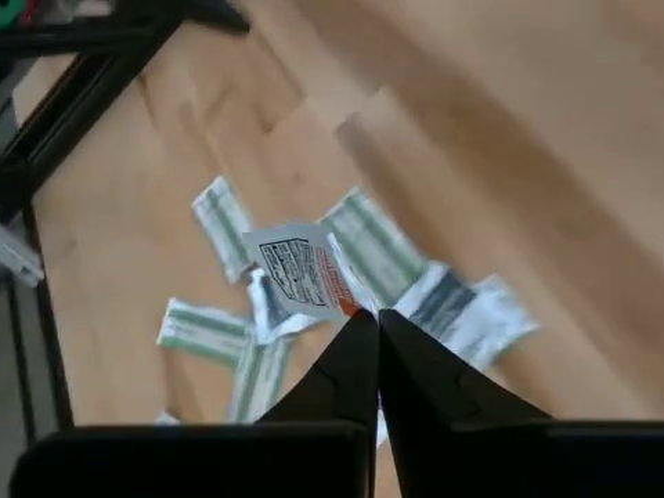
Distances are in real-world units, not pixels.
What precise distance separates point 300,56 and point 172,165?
14.2 cm

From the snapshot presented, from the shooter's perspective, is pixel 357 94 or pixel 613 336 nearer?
pixel 613 336

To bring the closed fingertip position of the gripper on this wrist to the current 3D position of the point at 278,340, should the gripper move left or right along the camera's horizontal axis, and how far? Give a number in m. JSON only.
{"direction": "left", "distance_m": 0.046}

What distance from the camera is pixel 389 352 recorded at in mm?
83

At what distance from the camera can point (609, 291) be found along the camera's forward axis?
0.657 feet

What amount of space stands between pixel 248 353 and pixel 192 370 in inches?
2.07

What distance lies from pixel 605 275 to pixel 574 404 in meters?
0.060

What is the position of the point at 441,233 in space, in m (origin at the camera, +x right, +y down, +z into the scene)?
(0.061, -0.009, 0.246)

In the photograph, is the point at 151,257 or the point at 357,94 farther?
the point at 151,257

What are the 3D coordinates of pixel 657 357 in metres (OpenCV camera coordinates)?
(0.138, 0.046, 0.186)

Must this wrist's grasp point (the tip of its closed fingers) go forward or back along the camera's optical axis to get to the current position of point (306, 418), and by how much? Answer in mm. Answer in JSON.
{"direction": "back", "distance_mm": 51}

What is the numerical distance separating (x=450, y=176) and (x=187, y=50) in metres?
0.289

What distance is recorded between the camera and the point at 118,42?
0.411 metres

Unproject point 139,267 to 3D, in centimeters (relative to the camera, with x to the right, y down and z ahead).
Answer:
(-16.1, 1.6, 37.3)

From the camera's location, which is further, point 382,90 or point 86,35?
point 86,35

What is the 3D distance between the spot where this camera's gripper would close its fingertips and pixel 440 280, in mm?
134

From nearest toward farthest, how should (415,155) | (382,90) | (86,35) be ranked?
1. (415,155)
2. (382,90)
3. (86,35)

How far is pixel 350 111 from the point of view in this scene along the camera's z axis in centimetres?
29.8

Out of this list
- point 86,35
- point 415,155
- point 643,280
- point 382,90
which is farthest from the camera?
point 86,35

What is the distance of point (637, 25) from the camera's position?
0.218 metres

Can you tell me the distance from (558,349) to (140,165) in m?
0.364

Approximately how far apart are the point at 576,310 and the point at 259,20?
0.321m

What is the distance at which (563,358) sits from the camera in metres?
0.203

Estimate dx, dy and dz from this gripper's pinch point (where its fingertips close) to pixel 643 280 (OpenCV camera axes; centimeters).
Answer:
(12.6, -0.5, 8.5)

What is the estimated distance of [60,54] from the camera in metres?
0.398

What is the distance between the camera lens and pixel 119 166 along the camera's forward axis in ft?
1.379

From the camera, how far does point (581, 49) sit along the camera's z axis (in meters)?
0.230
